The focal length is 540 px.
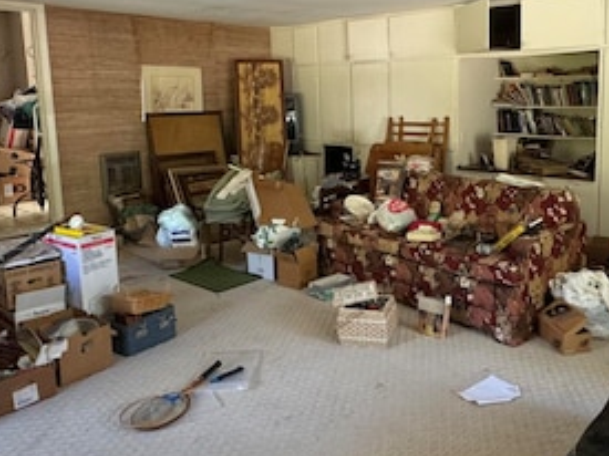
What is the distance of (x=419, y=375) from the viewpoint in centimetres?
278

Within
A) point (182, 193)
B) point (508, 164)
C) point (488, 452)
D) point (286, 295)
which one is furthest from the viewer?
point (182, 193)

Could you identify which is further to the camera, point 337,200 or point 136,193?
point 136,193

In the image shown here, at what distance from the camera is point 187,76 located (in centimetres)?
605

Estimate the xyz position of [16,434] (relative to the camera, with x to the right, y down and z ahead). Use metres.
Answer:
(-1.18, 0.85, 2.66)

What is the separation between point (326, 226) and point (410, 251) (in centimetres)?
84

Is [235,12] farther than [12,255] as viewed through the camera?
Yes

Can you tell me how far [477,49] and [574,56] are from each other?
0.90m

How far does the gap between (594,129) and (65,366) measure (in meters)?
4.11

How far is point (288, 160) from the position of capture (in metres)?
6.62

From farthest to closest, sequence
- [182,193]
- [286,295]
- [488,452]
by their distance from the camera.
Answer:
1. [182,193]
2. [286,295]
3. [488,452]

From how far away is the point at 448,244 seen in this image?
3.39m

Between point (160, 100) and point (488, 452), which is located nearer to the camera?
point (488, 452)

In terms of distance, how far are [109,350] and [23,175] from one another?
4455 mm

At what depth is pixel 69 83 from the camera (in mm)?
5256

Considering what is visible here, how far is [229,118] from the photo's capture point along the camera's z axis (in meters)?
6.51

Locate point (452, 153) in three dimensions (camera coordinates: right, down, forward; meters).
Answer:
(1.49, -0.74, 5.07)

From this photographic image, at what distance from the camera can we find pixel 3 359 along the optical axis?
9.70 feet

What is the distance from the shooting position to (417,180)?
13.3ft

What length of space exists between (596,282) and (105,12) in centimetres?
488

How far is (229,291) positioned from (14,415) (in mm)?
1623

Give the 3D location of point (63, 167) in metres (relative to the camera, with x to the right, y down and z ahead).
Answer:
(-2.14, -0.61, 5.38)

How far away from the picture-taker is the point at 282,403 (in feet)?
8.76
